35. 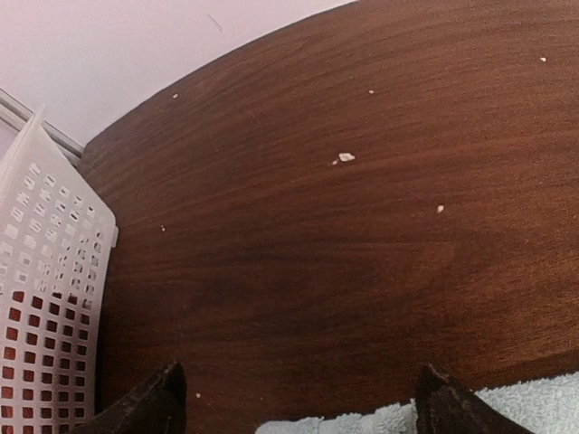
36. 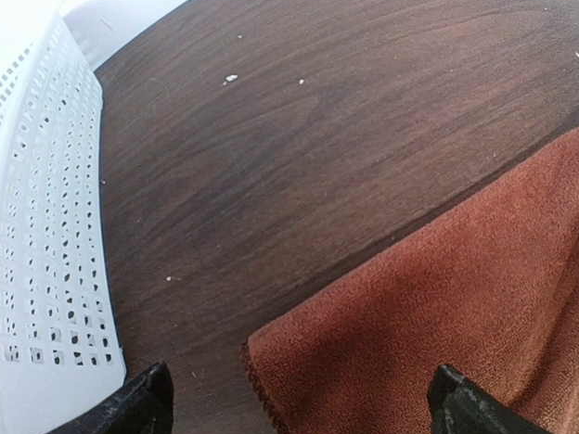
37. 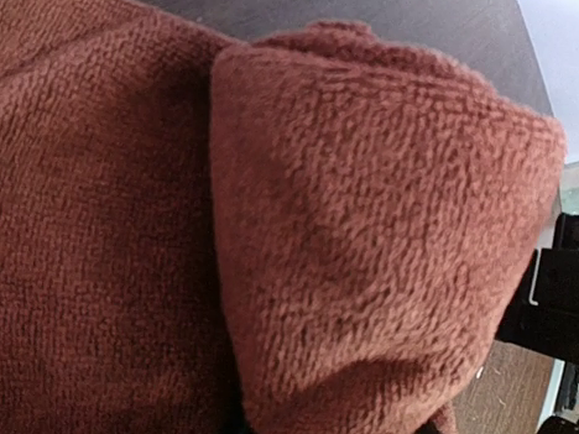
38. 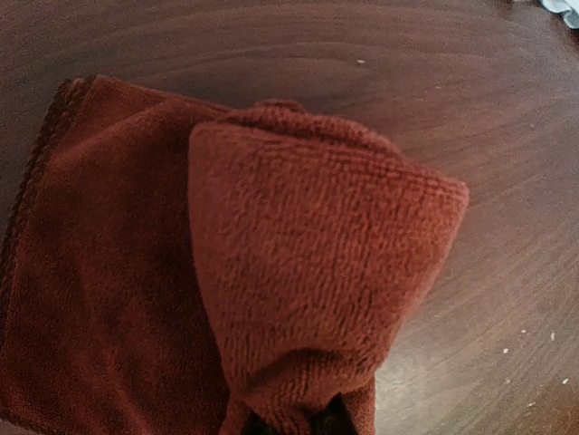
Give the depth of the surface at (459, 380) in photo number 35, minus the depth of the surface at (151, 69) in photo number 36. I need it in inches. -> -6.2 inches.
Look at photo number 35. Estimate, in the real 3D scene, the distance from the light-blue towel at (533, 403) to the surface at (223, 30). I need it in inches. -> Around 13.5 inches.
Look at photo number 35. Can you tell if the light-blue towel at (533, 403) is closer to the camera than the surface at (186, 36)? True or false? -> True.
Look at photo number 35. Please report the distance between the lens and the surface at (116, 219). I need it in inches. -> Around 9.0 inches.
